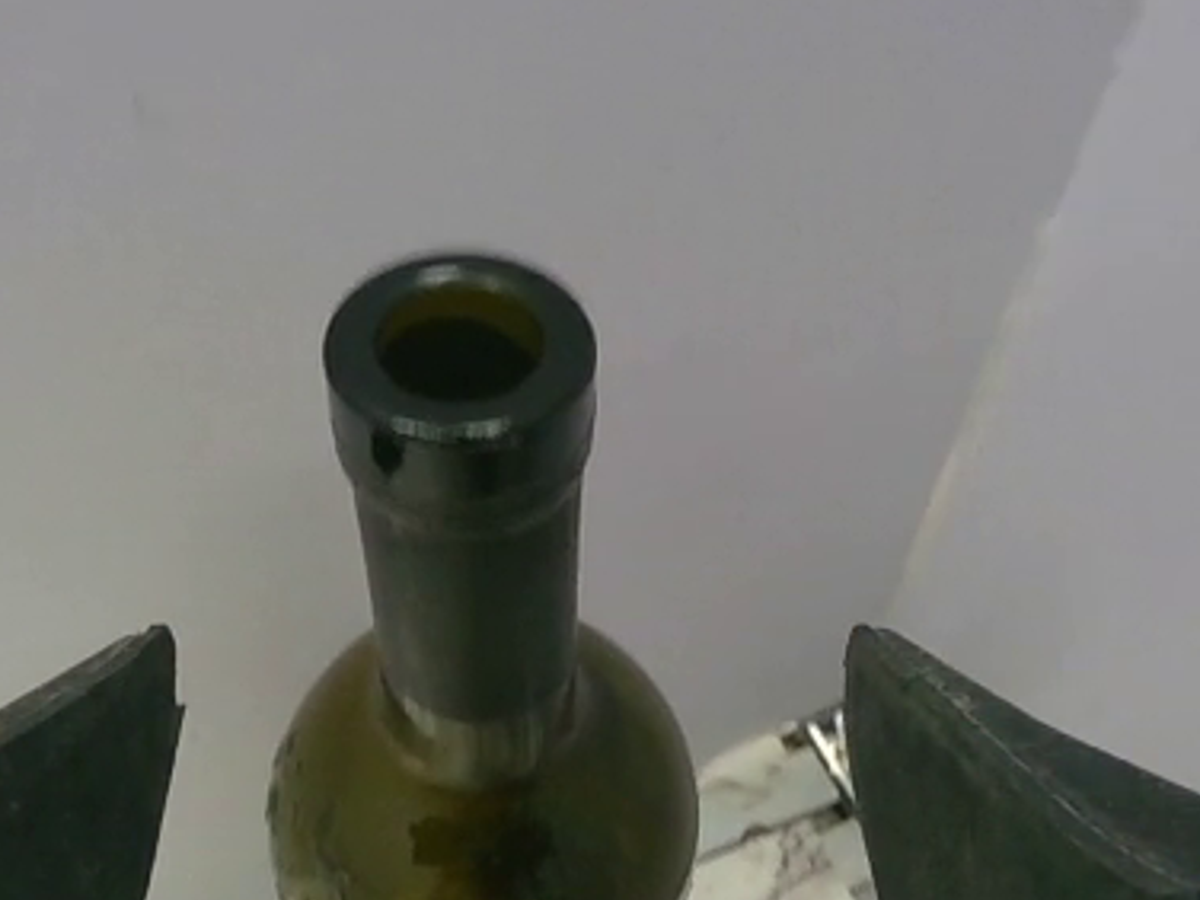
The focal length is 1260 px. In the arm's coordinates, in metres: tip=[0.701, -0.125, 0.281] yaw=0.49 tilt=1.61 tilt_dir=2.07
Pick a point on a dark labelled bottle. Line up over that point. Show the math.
Dark labelled bottle: pixel (486, 780)
Spot straight below the gripper: (506, 664)
Error right in the image ≈ -0.003 m
Error up in the image ≈ 0.006 m (measured parallel to the ground, though from here the point appears below the landing spot)
Image right, in the arm's axes = (cos(yaw), sin(yaw)) = (cos(0.49), sin(0.49)) = (0.882, 0.471)
Image up, in the arm's axes = (-sin(yaw), cos(yaw)) = (-0.471, 0.882)
Move = error right · image right + error up · image up = -0.003 · (0.882, 0.471) + 0.006 · (-0.471, 0.882) = (-0.005, 0.004) m
Goal = tip + move = (0.701, -0.125) + (-0.005, 0.004) = (0.696, -0.121) m
Distance to move = √((-0.005)² + 0.004²) = 0.006 m
Lined up already (within 0.02 m)? 0.006 < 0.02, so yes
